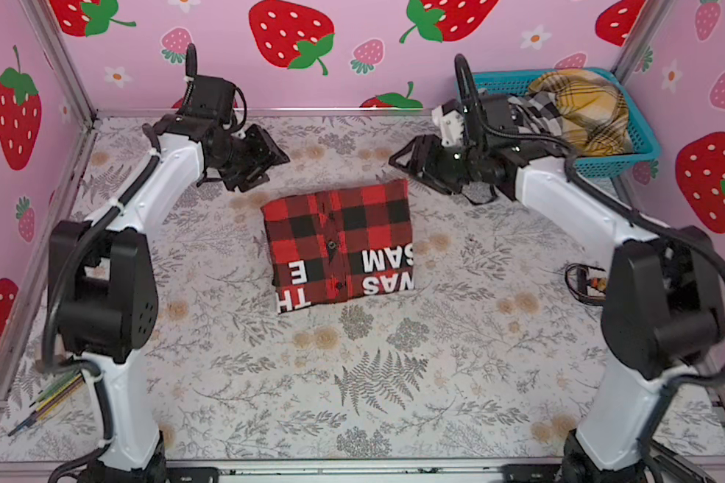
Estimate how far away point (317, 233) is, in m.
0.905
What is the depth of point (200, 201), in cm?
108.5
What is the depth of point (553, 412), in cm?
82.9
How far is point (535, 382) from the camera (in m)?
0.859
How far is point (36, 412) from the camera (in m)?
0.819
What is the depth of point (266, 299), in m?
0.950
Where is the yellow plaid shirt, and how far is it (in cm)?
(591, 108), 109.6 cm
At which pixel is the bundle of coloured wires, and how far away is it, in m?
(53, 402), 0.828 m
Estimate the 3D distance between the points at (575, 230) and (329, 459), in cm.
49.1
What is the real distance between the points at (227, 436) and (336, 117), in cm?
69.6
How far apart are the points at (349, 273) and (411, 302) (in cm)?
13.2
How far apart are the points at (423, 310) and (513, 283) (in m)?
0.177
